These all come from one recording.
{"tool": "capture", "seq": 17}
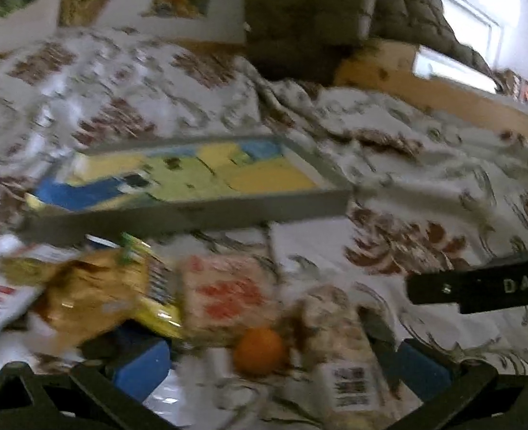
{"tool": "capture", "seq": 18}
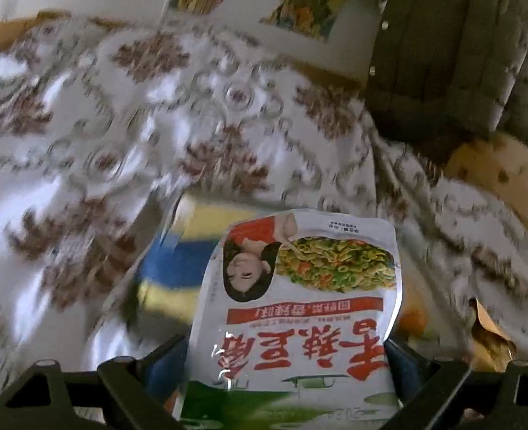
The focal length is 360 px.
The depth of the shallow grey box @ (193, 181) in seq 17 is 482 mm.
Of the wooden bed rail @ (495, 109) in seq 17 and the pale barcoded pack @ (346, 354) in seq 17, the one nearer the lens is the pale barcoded pack.
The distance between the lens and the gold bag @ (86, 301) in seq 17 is 199 mm.
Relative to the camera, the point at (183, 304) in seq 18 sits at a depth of 308 mm.
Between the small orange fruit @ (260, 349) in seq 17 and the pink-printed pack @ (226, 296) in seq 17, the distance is 58 mm.
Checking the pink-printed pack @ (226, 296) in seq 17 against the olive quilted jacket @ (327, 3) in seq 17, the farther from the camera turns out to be the olive quilted jacket.
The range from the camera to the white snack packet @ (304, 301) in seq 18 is 141 mm.
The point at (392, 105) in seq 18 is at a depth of 865 mm.
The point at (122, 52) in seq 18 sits 627 mm from the camera.
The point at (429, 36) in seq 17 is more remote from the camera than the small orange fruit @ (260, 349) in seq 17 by 597 mm.
